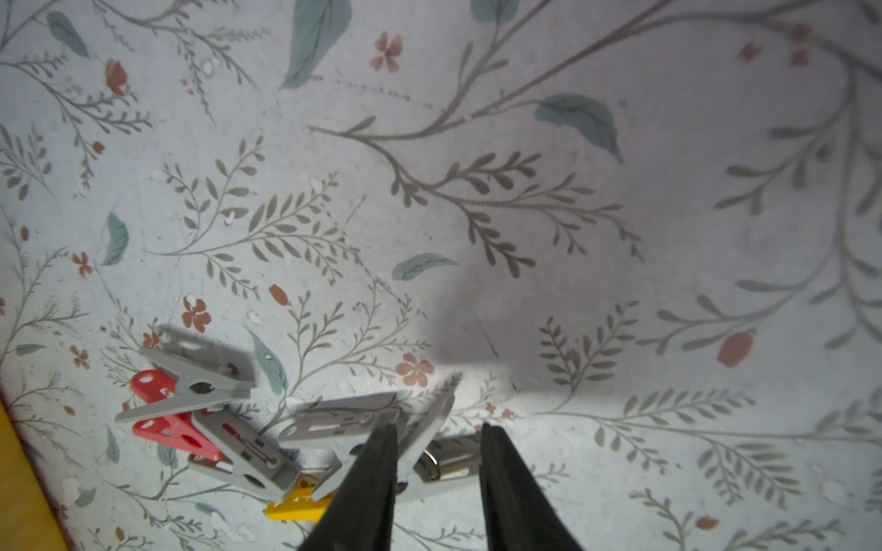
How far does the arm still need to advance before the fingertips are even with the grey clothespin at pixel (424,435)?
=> 0.014m
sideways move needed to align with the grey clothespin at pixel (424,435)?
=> 0.005m to the left
